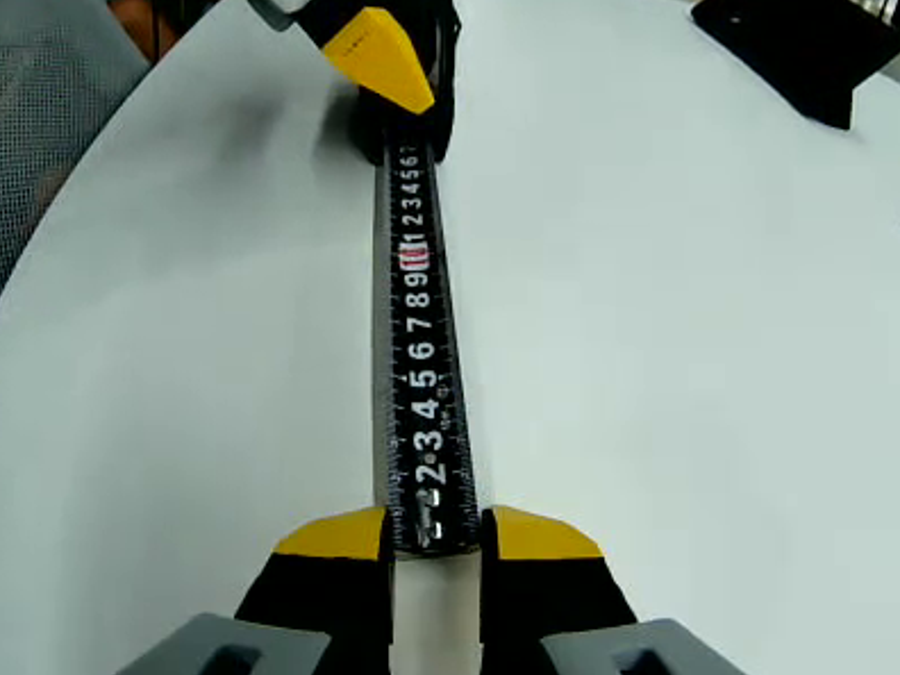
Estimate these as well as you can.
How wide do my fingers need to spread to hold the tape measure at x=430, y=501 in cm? 2.4 centimetres.
